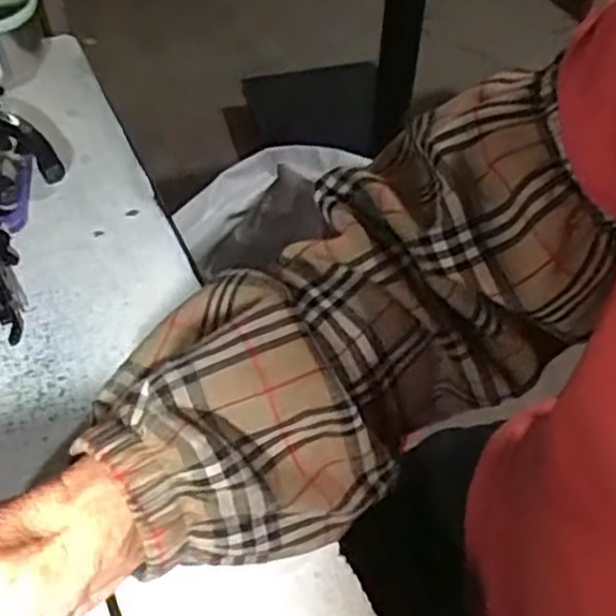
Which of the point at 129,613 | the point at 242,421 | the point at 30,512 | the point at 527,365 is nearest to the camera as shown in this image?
the point at 30,512

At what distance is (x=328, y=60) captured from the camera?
243.0 cm

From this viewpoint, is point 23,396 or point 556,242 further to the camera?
point 23,396

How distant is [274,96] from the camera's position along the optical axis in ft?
5.576

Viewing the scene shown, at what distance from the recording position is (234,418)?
272mm

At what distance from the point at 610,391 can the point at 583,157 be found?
0.277ft

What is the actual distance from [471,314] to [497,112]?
8.1 centimetres

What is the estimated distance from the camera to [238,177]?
87.4 cm

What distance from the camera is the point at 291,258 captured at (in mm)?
320

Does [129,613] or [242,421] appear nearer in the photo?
[242,421]

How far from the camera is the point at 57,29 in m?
0.587

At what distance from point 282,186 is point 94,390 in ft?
1.925

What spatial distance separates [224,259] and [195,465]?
752 mm

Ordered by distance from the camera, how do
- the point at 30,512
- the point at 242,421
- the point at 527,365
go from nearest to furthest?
1. the point at 30,512
2. the point at 242,421
3. the point at 527,365

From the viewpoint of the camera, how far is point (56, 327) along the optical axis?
0.395m

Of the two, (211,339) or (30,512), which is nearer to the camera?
(30,512)

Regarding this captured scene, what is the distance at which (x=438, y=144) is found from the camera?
0.984 feet

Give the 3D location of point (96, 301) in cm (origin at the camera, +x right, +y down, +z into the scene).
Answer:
(-11.3, -0.4, 40.8)

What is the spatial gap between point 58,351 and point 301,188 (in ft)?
1.870

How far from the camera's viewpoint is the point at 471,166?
0.983ft

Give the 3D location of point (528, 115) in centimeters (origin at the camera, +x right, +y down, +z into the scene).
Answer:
(8.4, -7.3, 29.3)

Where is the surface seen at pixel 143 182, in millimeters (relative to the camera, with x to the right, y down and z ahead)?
(-101, -77, 468)

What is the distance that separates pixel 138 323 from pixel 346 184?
0.137 meters
